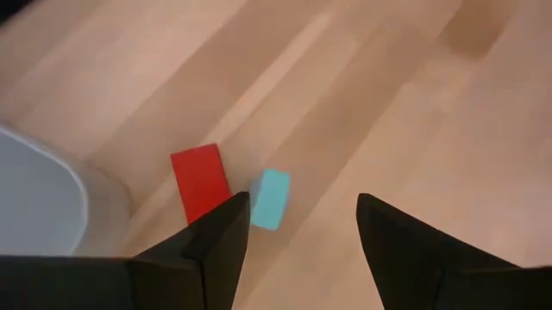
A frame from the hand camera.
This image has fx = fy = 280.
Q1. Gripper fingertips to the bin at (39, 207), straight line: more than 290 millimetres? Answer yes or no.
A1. no

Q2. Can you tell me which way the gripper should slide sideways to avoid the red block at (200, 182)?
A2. right

